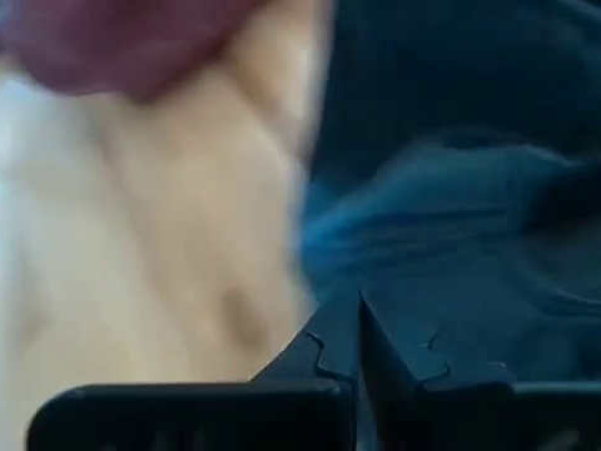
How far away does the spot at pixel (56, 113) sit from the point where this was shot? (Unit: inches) 13.3 in
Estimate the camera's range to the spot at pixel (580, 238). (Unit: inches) 4.8 in
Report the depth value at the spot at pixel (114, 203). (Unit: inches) 10.2 in
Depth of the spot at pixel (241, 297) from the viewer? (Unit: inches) 7.4 in
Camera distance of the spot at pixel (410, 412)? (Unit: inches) 2.5 in
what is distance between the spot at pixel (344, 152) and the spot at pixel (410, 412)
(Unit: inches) 4.8 in
